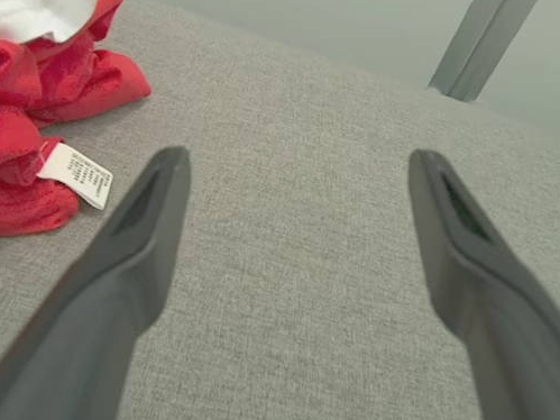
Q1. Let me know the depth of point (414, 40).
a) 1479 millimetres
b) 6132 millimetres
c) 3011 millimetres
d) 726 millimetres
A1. d

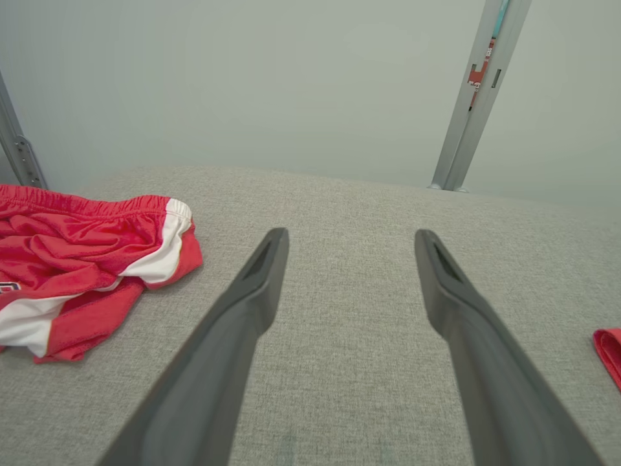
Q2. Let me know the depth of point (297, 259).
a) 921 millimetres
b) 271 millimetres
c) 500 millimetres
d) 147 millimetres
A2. b

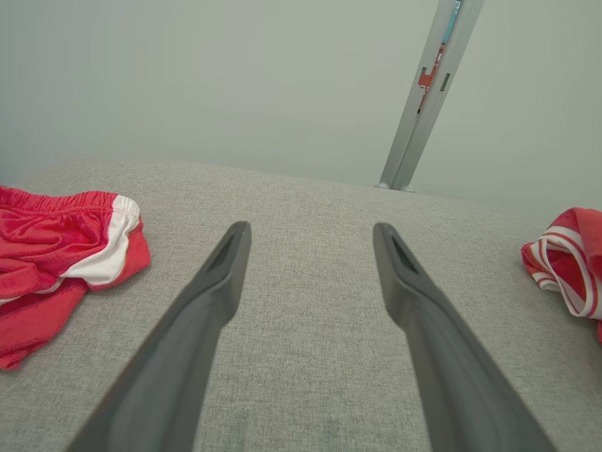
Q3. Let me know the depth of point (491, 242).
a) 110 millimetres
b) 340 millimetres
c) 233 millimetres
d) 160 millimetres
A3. b

